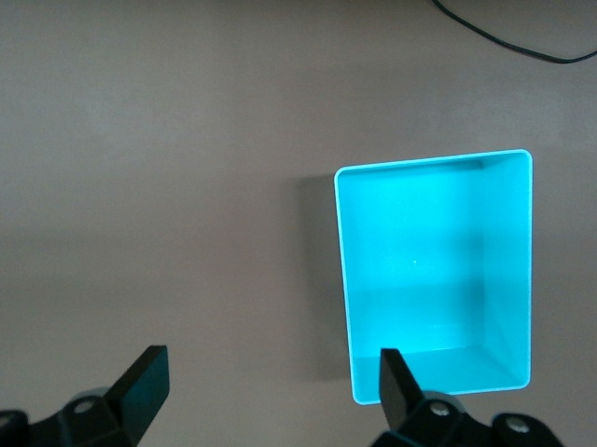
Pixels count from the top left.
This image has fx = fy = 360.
- dist pixel (150, 365) to pixel (353, 131) (centimetres)? Roughly is fine. Leave out the unit.
= 45
- closer one? pixel (454, 70) / pixel (150, 365)
= pixel (150, 365)
- Camera-to-pixel (288, 162) range (centimetres)? Roughly is fine. Leave out the unit.
= 52
